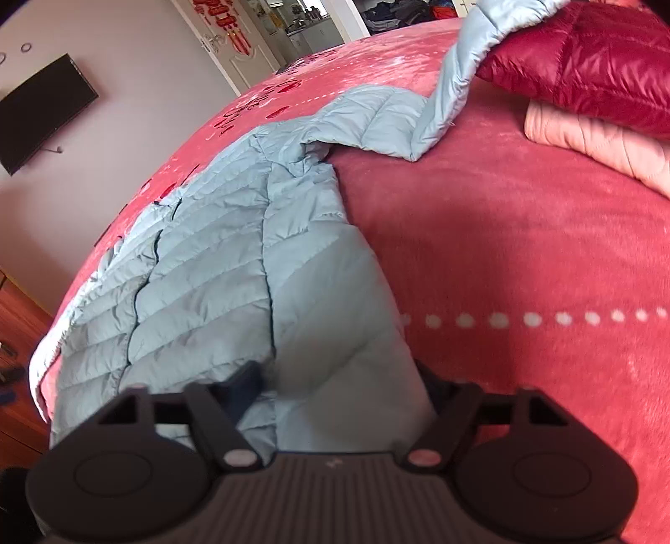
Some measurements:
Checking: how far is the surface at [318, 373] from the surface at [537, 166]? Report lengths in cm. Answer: Approx. 23.4 cm
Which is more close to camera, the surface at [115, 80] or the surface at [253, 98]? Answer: The surface at [253, 98]
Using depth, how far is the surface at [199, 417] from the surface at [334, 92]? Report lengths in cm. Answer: Approx. 60.5 cm
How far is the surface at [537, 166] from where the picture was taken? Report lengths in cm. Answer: Approx. 20.3 cm
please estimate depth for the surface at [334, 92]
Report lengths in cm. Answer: Approx. 50.8 cm
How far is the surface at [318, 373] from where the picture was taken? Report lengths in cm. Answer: Approx. 12.8 cm
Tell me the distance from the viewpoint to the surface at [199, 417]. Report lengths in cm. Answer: Approx. 7.0 cm
